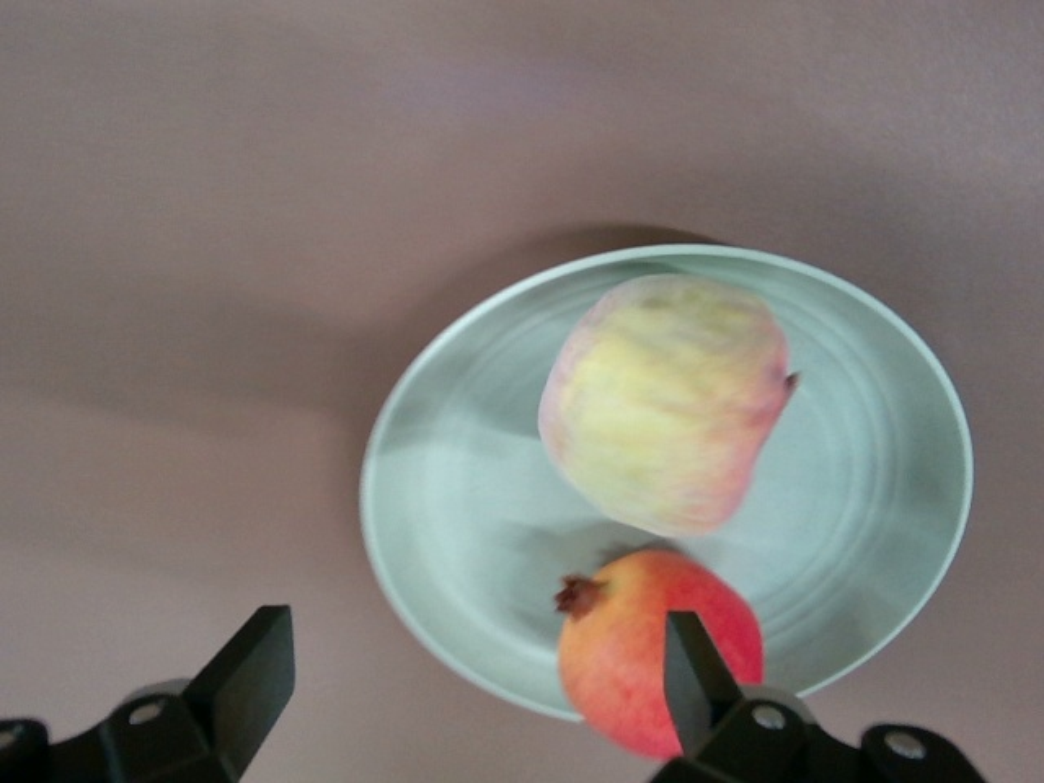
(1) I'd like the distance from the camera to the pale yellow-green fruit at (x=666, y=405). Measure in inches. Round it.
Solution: Approx. 7 in
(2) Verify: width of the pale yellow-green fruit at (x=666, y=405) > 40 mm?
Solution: Yes
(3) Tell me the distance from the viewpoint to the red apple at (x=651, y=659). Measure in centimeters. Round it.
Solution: Approx. 22 cm
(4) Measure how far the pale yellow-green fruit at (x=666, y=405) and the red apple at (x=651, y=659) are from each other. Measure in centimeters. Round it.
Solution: Approx. 11 cm
